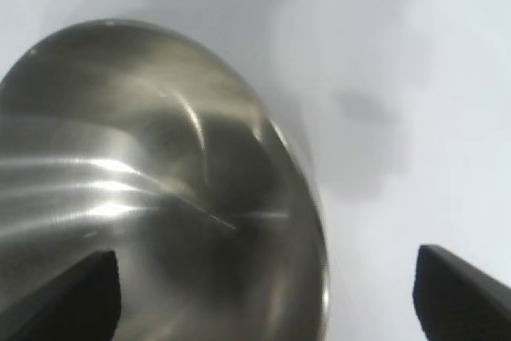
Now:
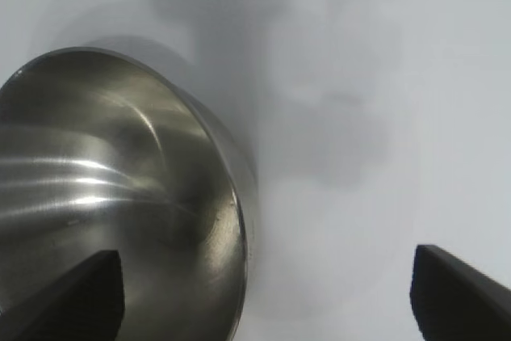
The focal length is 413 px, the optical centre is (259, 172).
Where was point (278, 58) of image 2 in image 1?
[341, 45]
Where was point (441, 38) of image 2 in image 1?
out of view
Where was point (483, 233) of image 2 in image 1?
out of view
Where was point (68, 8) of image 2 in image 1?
out of view
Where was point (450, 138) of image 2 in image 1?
out of view
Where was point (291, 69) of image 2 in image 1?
[356, 59]
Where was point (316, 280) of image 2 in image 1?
[375, 313]
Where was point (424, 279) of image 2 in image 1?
on the gripper
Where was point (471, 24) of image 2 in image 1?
out of view
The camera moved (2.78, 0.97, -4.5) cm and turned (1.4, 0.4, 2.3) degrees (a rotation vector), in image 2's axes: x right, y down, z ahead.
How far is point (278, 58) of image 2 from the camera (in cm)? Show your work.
Same point in image 1: (341, 45)
Lens distortion: small
Without the rotation = (341, 45) rotated by (-1.4, -0.4, -2.3) degrees = (333, 53)
Shift in x = 333 - 278 = 55 px
Pixels from centre = 333 - 259 = 74 px
Depth = (focal length · move right - pixels from centre · move ahead) / shift = (413 · 2.78 - 74 · (-4.5)) / 55 = (1148.14 - (-333)) / 55 = 1481.14 / 55 = 26.9 cm
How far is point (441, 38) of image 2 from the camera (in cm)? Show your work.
Same point in image 1: out of view, so can't triangulate
Depth ≈ 24.7 cm
